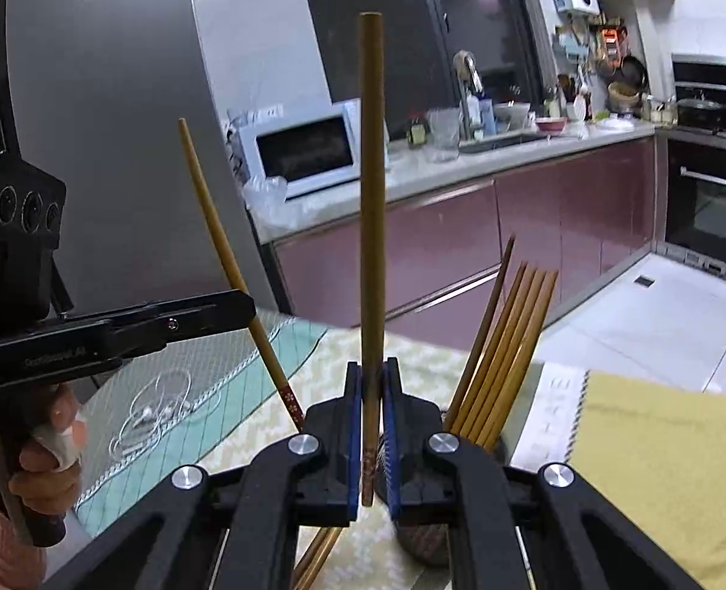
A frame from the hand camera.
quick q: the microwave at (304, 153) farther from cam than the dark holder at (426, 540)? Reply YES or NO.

YES

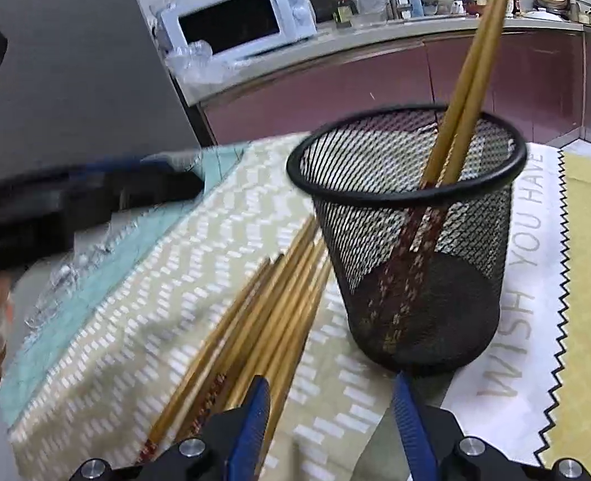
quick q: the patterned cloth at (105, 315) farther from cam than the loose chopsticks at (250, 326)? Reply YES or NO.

YES

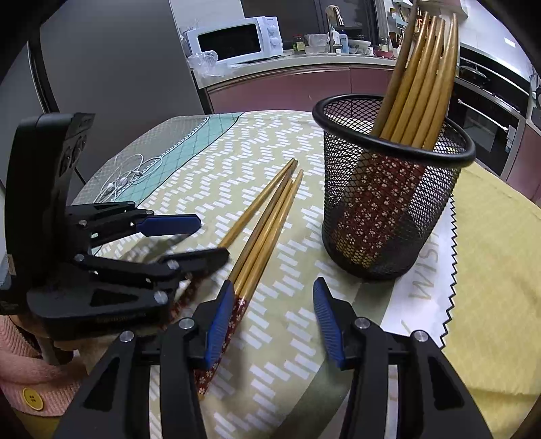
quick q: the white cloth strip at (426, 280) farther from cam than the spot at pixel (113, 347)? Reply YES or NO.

YES

